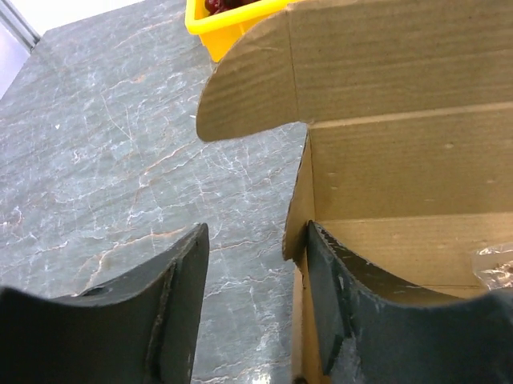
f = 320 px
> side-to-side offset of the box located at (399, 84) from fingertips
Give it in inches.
Just about 2.2 inches to the right.
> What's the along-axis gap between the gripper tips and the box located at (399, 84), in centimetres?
That'd be 2.7 centimetres.
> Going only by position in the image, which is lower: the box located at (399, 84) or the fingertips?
The fingertips are lower in the image.
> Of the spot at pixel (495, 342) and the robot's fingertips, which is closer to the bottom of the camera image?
The spot at pixel (495, 342) is closer to the bottom edge than the robot's fingertips.
